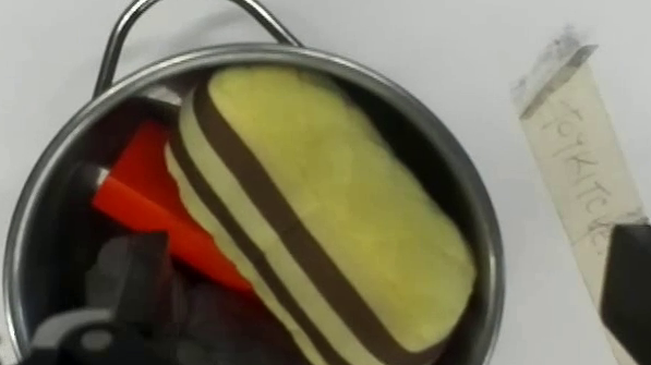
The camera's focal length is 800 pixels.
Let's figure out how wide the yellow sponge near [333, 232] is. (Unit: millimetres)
About 48 mm across.
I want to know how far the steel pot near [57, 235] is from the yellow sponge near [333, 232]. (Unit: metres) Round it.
Looks like 0.08 m.
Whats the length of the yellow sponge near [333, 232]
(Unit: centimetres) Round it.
Approximately 8 cm.
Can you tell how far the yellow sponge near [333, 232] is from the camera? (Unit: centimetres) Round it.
Somewhere near 18 cm.
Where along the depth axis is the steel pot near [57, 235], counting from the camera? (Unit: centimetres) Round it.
Estimated at 22 cm.
